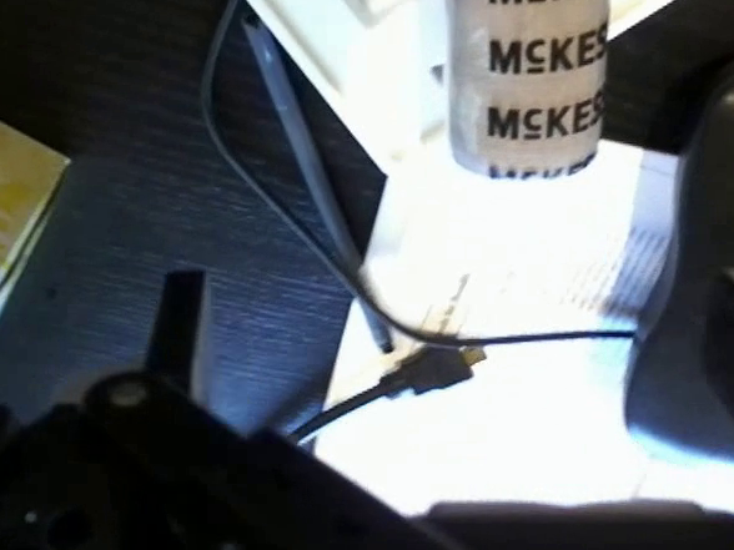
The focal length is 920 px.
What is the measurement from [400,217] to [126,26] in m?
0.131

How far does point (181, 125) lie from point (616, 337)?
20.5cm

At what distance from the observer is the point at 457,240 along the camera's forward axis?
1.246ft

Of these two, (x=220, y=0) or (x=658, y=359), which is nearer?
(x=220, y=0)

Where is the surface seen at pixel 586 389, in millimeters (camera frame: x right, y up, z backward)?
(97, -51, -421)

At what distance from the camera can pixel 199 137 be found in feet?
1.167

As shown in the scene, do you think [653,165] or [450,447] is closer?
[653,165]

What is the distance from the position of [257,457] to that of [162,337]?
42mm

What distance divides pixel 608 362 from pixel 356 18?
0.193m

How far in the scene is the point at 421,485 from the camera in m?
0.453

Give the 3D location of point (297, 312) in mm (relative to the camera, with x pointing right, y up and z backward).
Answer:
(-31, -16, -402)

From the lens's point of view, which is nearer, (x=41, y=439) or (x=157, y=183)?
(x=41, y=439)

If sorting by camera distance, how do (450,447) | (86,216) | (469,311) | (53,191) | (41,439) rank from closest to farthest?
(41,439)
(53,191)
(86,216)
(469,311)
(450,447)

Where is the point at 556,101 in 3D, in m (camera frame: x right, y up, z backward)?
(0.057, 0.053, -0.279)

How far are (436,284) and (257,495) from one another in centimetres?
30.4

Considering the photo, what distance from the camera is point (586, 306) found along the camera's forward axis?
1.304 ft

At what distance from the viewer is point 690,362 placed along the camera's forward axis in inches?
14.50

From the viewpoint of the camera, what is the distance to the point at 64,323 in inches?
15.91

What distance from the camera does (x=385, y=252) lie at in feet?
1.256

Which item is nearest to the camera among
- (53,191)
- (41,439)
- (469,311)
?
(41,439)

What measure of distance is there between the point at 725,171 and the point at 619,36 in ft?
0.201

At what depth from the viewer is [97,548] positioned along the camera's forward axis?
0.115 meters

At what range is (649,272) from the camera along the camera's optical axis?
0.390 meters
